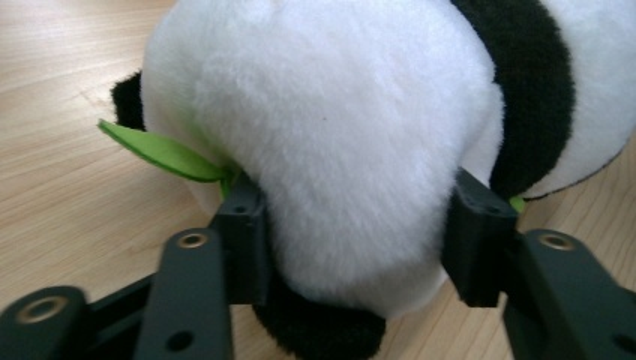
Query: How far back from the lens is the flat green felt leaf in centimetres? Leave out the unit. Write "missing" for anything that's not in the picture.
Result: 9
